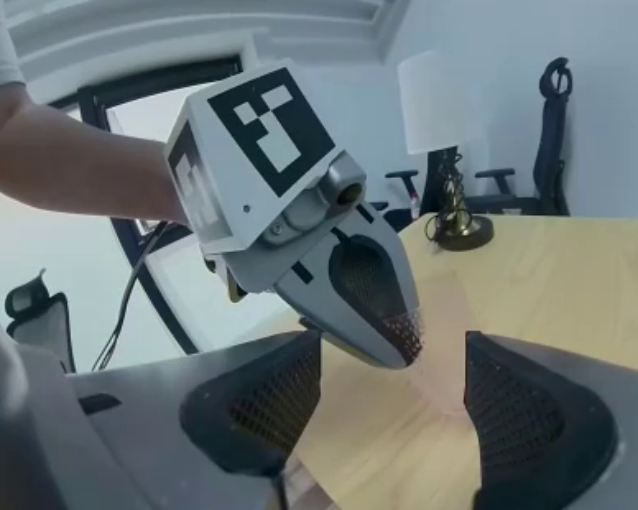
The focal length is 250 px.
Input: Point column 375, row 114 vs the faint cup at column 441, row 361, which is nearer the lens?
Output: Looks like the faint cup at column 441, row 361.
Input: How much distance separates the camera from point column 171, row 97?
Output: Its depth is about 127.2 cm.
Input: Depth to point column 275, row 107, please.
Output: Close to 11.1 cm.
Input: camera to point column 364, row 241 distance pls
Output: Looks like 16.9 cm.
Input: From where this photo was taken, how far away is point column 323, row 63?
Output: That's 132.9 cm.
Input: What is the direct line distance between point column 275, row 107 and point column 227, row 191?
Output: roughly 4.9 cm
